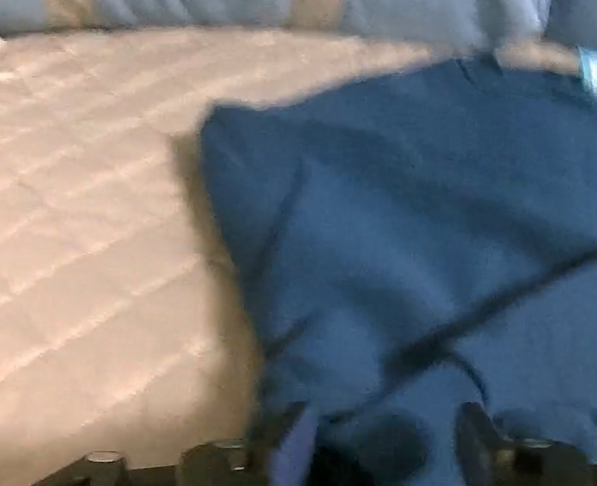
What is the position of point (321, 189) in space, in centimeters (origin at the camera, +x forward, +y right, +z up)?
(26.0, 1.0, 2.4)

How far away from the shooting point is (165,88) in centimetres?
37.1

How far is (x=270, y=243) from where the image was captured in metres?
0.240

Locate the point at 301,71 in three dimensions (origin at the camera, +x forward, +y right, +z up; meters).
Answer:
(0.392, 0.000, 0.120)

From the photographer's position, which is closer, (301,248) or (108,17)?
(301,248)

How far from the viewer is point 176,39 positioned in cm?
41.6

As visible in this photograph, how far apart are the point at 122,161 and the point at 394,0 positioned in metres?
0.236

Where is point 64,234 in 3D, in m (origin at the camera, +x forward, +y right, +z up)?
(0.272, -0.118, 0.006)

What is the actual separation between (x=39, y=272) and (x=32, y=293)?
0.041 feet

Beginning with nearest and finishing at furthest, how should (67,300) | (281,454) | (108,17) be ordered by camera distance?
(281,454) → (67,300) → (108,17)

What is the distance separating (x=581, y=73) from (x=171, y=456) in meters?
0.368

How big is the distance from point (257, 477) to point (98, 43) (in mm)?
403

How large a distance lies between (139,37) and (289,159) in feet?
0.720

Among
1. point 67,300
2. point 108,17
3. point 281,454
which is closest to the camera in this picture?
point 281,454

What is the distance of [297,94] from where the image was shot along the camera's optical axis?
0.372 metres

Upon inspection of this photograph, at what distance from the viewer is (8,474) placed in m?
0.186

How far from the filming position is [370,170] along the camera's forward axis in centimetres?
27.5

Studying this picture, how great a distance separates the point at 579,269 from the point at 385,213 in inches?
3.49

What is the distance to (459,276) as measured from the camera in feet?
0.748

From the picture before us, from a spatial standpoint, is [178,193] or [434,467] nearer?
[434,467]

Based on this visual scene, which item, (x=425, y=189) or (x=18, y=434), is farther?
(x=425, y=189)

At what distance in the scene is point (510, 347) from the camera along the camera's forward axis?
7.25 inches

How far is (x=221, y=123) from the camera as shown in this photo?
29.4 centimetres
